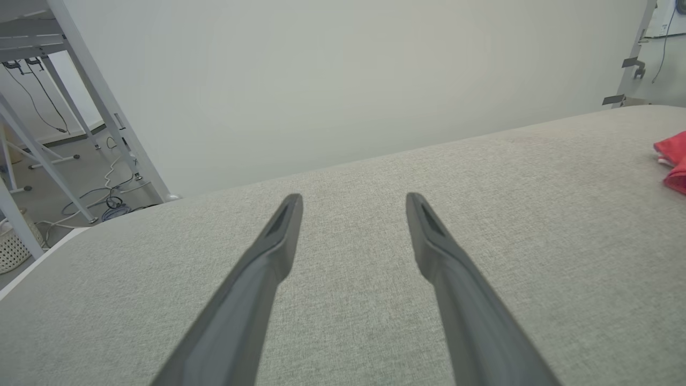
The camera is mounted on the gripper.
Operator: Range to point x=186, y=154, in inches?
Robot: The camera is 23.7 in from point x=186, y=154.
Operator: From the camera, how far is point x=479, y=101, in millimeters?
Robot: The depth is 609 mm.
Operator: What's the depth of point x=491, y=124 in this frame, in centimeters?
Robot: Roughly 64.5 cm from the viewpoint.
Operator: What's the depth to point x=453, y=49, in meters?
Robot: 0.541 m from the camera.
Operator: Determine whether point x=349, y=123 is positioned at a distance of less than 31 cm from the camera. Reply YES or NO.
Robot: NO
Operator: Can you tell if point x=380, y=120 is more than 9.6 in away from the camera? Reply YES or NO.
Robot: YES
